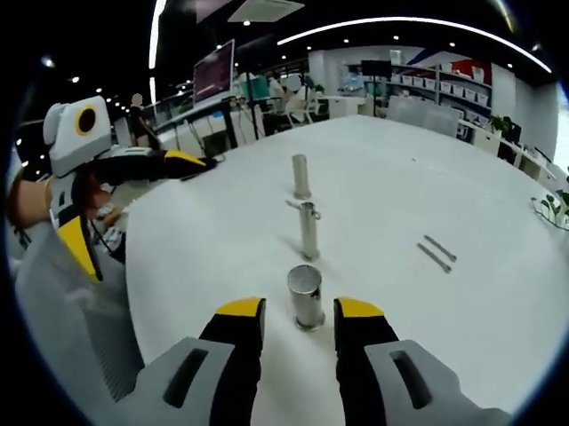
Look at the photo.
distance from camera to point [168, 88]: 135.1 inches
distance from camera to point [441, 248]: 6.7 inches
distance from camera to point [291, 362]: 4.4 inches
